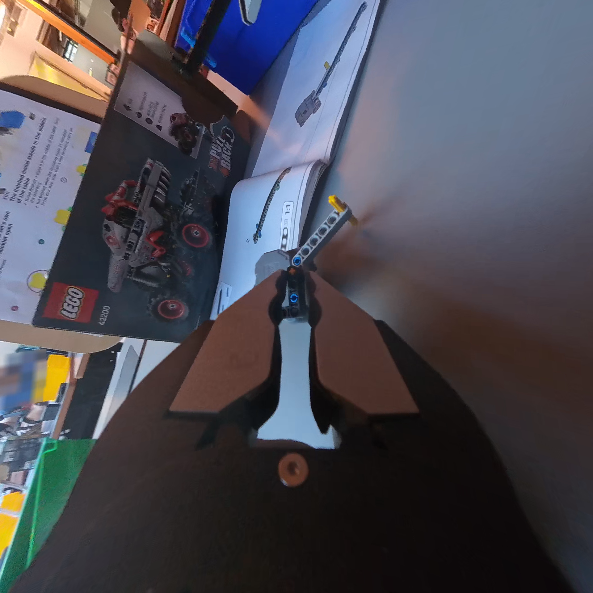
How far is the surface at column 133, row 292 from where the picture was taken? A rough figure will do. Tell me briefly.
Maybe 9 in.

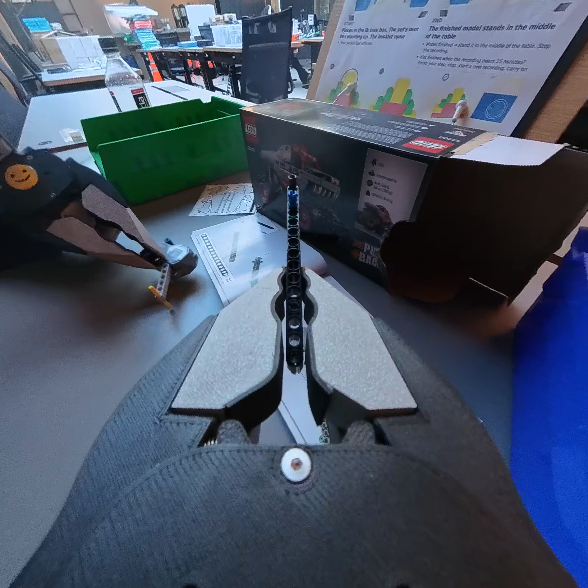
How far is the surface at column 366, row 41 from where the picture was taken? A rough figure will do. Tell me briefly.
Maybe 13 in.

